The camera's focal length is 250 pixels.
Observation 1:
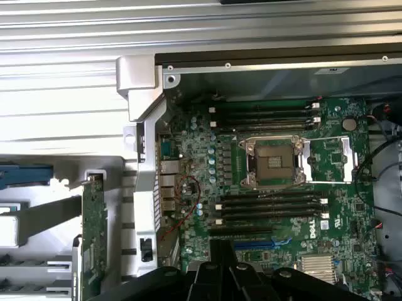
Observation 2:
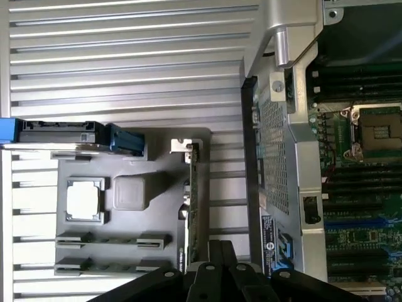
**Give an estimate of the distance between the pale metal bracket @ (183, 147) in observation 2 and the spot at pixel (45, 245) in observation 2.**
approx 28.4 cm

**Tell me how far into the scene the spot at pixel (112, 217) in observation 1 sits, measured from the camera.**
Roughly 37.3 cm from the viewpoint.

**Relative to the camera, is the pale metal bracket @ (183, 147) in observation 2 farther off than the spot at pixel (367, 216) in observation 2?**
no

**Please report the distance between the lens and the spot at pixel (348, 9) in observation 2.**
Estimated at 18.8 cm.

